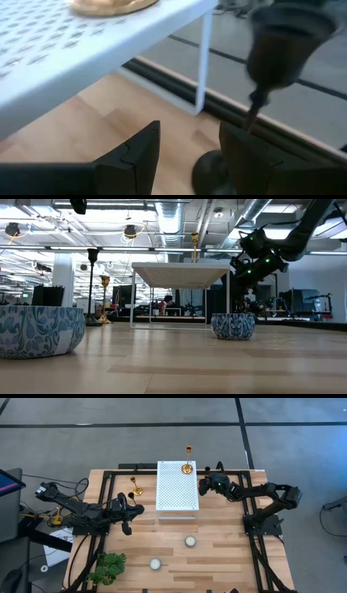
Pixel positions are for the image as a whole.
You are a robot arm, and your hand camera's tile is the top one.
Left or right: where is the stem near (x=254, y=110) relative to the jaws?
right
